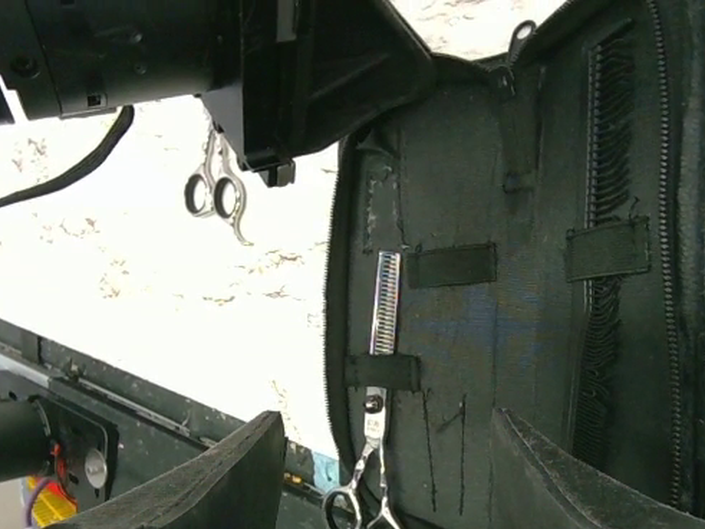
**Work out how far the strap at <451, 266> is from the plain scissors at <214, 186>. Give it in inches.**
about 7 in

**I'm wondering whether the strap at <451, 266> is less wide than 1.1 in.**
yes

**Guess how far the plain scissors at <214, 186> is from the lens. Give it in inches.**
about 13 in

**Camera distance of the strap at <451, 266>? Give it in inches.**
about 10 in

